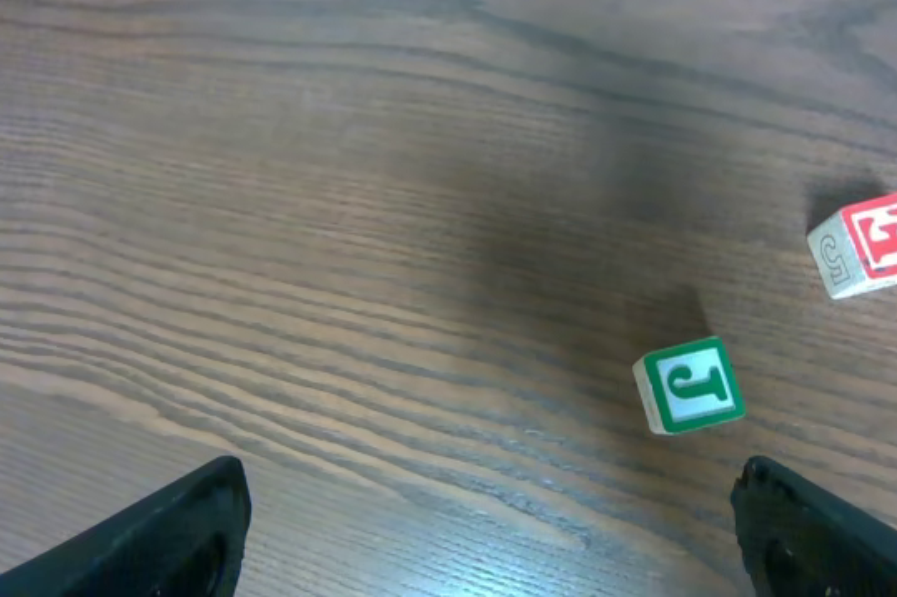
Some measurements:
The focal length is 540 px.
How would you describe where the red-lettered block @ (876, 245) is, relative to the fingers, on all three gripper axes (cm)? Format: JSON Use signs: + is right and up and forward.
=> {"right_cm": 14.5, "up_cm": 0.3, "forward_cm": 11.6}
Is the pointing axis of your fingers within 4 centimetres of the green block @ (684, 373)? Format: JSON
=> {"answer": false}
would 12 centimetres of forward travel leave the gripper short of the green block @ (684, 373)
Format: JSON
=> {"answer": false}
